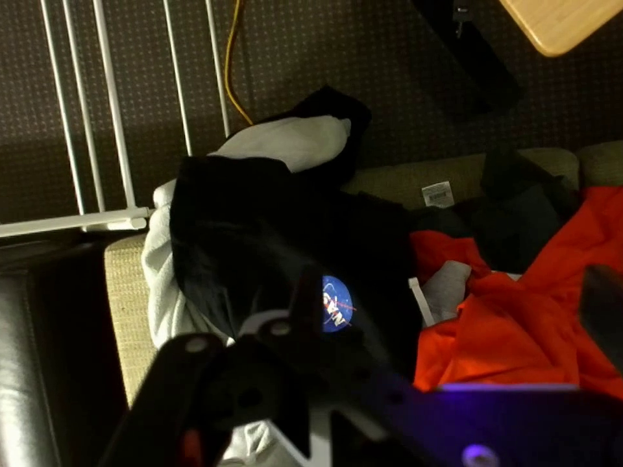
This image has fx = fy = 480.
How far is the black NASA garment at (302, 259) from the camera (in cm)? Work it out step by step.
Real size ≈ 29.0 cm
Edge pixels: (171, 229), (408, 284)
Apparent size = √((408 − 171)² + (284 − 229)²) = 243 px
Depth = focal length × real size / apparent size = 480 × 29.0 / 243 = 57.3 cm
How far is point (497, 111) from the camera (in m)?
1.184
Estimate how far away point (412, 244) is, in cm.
59.1
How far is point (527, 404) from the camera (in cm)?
9.2
